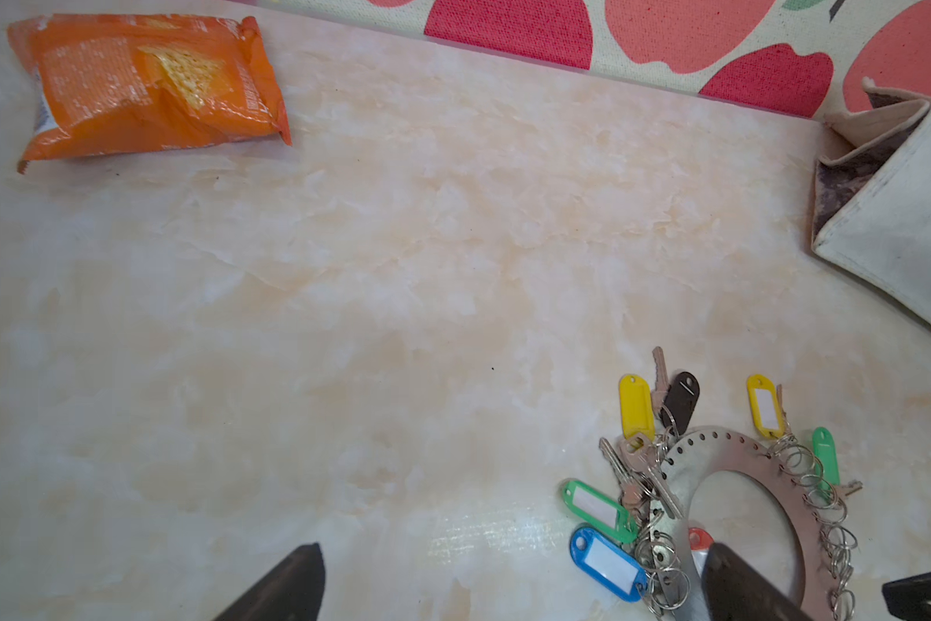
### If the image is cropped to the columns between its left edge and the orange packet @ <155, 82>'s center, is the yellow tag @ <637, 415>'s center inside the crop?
no

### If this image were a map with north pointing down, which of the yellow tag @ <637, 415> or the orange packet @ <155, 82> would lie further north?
the yellow tag

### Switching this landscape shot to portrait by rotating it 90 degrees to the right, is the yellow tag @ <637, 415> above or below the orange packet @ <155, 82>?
below

